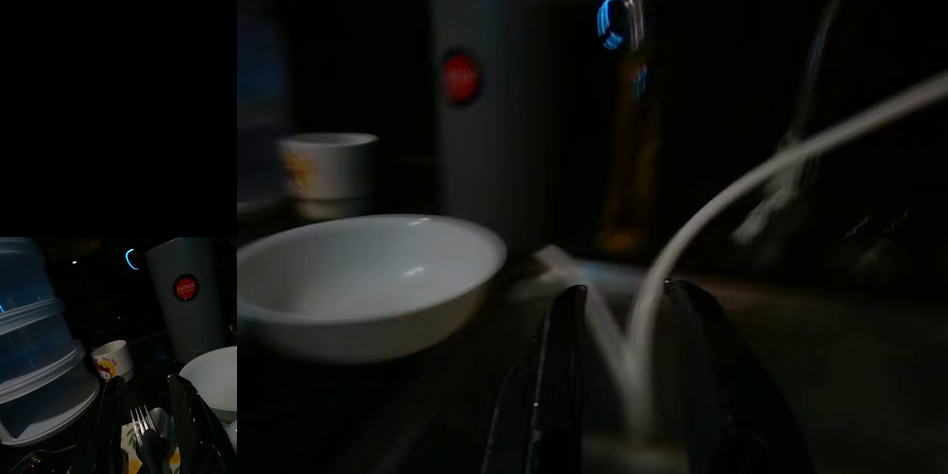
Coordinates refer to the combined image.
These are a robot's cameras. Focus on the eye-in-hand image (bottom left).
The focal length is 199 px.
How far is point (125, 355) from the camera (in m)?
0.432
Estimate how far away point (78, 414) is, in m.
0.353
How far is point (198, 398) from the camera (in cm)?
8.3
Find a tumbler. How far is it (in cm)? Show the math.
Pixel: (191, 296)
Endpoints: (161, 306), (217, 289)
Apparent span = sqrt((217 - 161)^2 + (306 - 289)^2) = 59 px
Actual span ≈ 11.2 cm
Distance from the camera = focal length * actual span / apparent span = 199 * 11.2 / 59 = 37.8 cm
